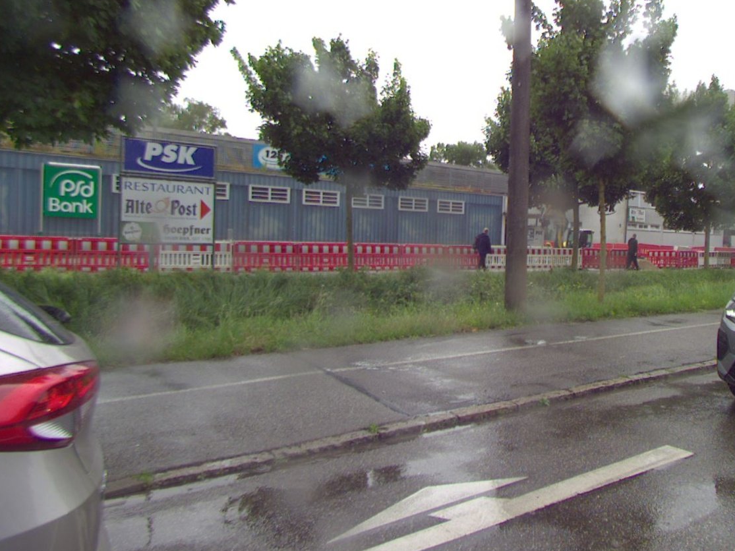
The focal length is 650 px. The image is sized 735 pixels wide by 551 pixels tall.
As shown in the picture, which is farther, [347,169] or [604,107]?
[347,169]

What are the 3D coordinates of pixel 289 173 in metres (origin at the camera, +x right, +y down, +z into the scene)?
(-2.03, -2.63, 17.91)

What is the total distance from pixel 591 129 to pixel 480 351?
18.2 ft

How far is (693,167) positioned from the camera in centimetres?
2828

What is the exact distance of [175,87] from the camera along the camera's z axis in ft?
27.5

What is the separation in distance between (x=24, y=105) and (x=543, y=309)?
26.7 ft

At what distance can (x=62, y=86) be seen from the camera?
293 inches

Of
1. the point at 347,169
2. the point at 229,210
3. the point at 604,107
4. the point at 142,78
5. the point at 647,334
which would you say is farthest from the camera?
the point at 229,210

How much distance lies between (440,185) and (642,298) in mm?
26764

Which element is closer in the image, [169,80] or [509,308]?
[169,80]

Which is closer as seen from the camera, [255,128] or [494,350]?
[494,350]

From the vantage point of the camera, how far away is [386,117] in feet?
55.9

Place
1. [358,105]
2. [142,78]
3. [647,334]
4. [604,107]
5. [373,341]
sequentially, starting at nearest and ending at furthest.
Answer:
1. [142,78]
2. [373,341]
3. [647,334]
4. [604,107]
5. [358,105]

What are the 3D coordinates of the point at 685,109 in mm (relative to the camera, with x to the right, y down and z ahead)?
(14193, -7121, 27374)

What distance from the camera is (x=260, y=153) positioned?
117ft

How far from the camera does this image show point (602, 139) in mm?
11738

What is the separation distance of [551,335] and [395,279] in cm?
854

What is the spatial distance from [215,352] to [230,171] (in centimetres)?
2567

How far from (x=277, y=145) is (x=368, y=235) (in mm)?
19935

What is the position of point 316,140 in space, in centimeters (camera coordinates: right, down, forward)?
(-127, -335, 1709)

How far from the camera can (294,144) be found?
17.9 metres

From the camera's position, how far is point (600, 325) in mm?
10571

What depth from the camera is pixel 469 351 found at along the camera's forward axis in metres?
8.18
